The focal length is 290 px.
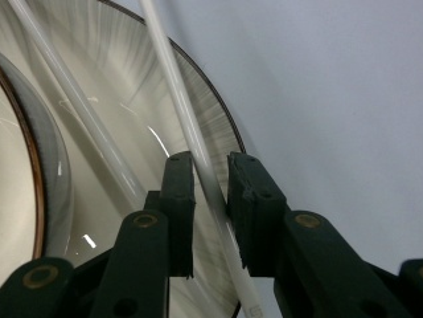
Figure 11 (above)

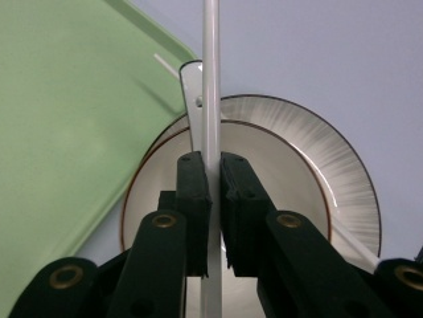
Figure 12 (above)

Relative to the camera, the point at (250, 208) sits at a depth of 2.9 in.
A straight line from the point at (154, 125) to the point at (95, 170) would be 2.2 in long.
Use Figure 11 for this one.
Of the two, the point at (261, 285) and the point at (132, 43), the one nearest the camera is the point at (132, 43).
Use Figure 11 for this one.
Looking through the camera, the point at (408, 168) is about 6.5 in away.
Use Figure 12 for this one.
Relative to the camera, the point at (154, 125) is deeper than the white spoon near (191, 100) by 2.9 in.
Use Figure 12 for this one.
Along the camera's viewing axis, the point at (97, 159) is 8.3 in out.
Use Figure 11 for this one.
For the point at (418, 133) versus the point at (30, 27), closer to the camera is the point at (30, 27).
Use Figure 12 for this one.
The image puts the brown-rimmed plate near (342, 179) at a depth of 9.0 in.
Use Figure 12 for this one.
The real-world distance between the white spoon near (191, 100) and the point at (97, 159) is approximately 4.0 in.
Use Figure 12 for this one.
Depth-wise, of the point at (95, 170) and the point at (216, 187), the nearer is the point at (216, 187).
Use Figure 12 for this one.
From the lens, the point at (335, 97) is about 10.4 in away.
